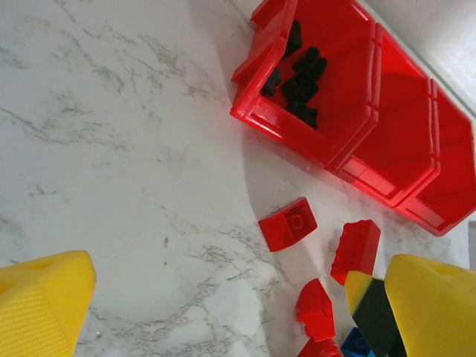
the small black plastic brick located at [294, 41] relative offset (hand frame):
right 5.7 cm, up 4.6 cm, forward 28.0 cm
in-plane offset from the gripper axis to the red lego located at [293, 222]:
right 4.9 cm, down 10.0 cm
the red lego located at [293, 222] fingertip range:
18.7 cm
